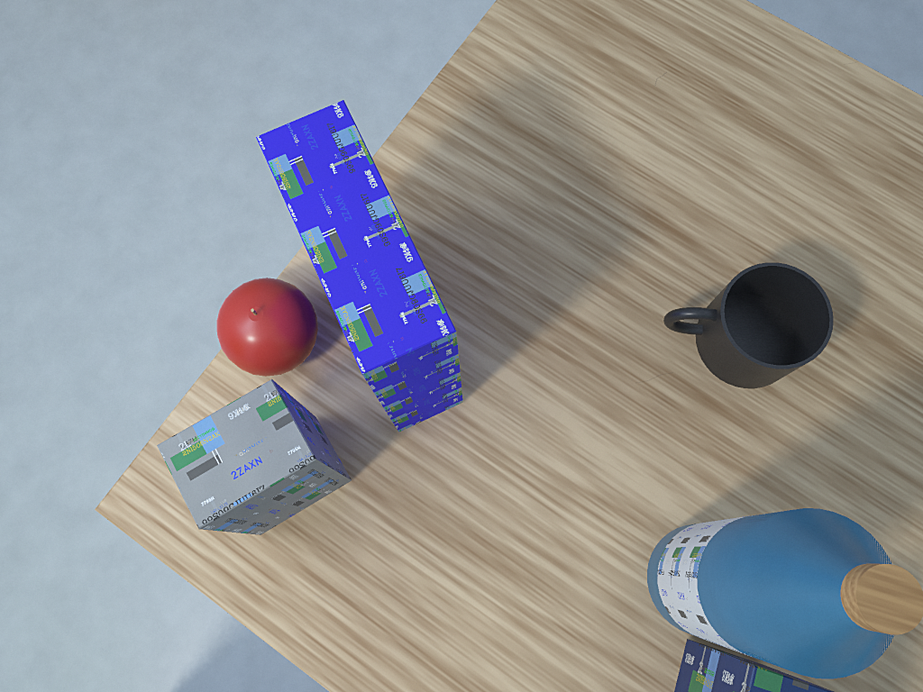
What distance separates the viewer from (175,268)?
60.38 inches

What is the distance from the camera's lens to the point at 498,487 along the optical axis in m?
0.68

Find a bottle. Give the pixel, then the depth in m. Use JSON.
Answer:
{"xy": [786, 589], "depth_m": 0.403}

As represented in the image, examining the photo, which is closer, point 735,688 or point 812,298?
point 735,688

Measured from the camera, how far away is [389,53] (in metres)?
1.64

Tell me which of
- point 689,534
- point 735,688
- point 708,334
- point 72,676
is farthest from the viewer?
point 72,676

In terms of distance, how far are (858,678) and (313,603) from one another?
43.9cm

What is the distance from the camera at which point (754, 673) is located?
486mm

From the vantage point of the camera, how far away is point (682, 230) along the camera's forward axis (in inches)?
28.87

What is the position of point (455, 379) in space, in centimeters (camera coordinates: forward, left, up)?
(59.8, 0.4, -2.5)

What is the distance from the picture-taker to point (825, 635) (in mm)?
389

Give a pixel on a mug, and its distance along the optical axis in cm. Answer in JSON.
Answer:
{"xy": [761, 324], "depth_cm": 70.5}

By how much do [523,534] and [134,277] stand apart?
44.60 inches

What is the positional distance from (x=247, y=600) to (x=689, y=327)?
435mm

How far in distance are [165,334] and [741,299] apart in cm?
112.5

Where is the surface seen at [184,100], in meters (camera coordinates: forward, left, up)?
(1.625, 0.561, 0.498)

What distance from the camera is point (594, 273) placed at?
724mm

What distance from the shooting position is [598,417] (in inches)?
27.21

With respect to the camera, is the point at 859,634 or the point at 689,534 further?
the point at 689,534
